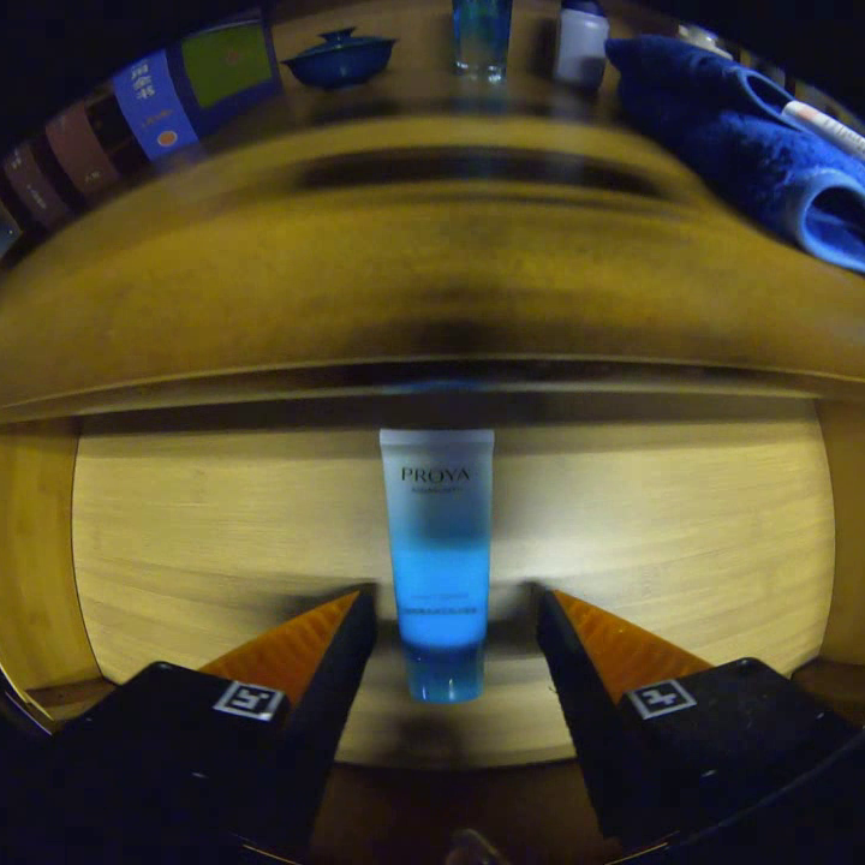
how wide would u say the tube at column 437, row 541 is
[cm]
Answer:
Something like 3.5 cm.
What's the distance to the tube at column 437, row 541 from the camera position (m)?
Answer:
0.131 m, roughly.
